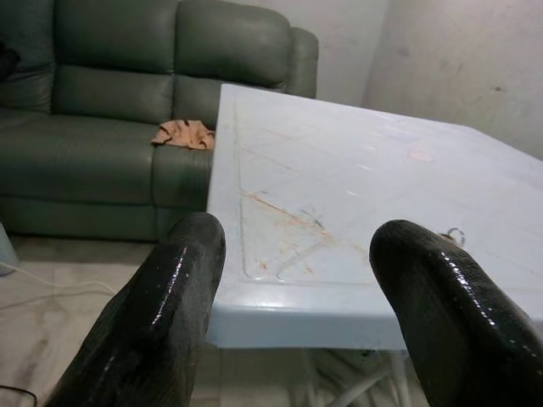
The scene depth at pixel 347,225 is 38 cm.
The estimated distance from pixel 310,395 to pixel 512,243 is 68 cm.
From where the picture was taken, pixel 34,332 is about 95 cm away.
The scene depth at pixel 316,242 is 34 cm.
As far as I can tell, pixel 229,127 is 61 cm from the camera.
